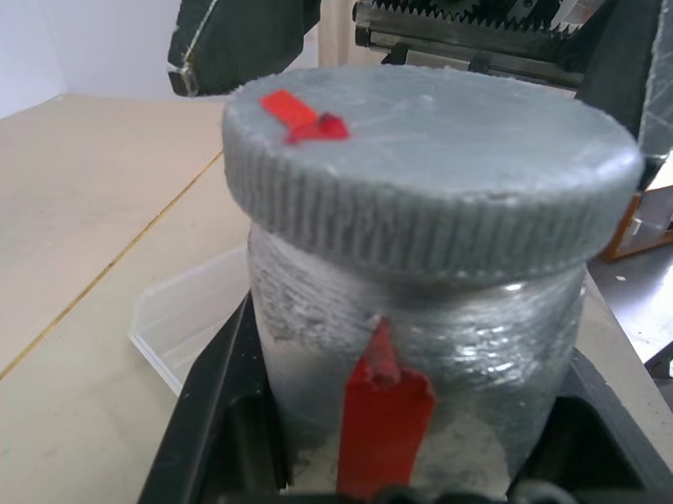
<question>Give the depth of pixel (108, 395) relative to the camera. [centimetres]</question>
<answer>21.9 centimetres.</answer>
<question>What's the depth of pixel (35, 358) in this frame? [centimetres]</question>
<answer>23.9 centimetres.</answer>
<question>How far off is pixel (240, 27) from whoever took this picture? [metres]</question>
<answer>0.076 metres.</answer>
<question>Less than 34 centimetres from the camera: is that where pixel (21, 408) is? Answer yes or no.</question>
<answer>Yes.</answer>
